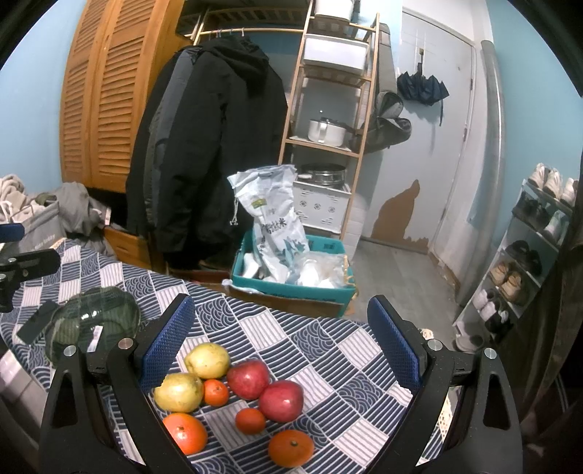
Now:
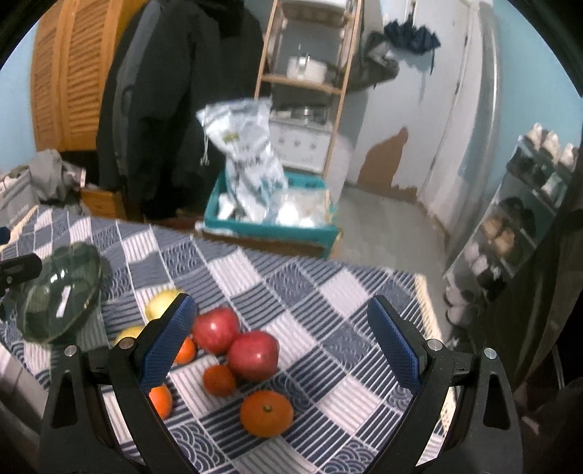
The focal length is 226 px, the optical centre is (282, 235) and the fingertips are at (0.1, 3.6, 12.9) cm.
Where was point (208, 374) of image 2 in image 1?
[239, 415]
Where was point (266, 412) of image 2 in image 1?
[293, 446]
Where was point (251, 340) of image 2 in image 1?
[280, 388]
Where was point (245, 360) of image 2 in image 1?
[275, 404]
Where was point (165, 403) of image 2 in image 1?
[202, 438]
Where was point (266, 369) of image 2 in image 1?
[293, 412]
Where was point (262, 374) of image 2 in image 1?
[290, 416]
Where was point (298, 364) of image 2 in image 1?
[317, 408]
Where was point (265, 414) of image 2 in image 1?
[291, 448]
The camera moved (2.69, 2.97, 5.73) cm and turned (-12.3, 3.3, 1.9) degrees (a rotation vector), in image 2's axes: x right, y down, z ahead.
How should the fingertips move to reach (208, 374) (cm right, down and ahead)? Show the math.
In image 1: (239, 415)
Lens distortion: too large to triangulate
Depth ≈ 23.3 cm
Right of the camera ≈ -9.2 cm
Down from the camera ≈ 17.3 cm
From the fingertips = (right, down, depth) - fingertips = (-9.2, 17.3, 23.3) - (0.1, 3.6, 12.9) = (-9.3, 13.7, 10.4) cm
Would the fingertips close on that exact spot? no
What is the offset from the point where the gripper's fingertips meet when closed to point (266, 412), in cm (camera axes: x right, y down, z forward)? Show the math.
In image 1: (293, 446)
Lens distortion: too large to triangulate
Depth ≈ 19.2 cm
Right of the camera ≈ -1.7 cm
Down from the camera ≈ 19.5 cm
From the fingertips = (right, down, depth) - fingertips = (-1.7, 19.5, 19.2) - (0.1, 3.6, 12.9) = (-1.8, 15.9, 6.3) cm
Would the fingertips close on that exact spot? no
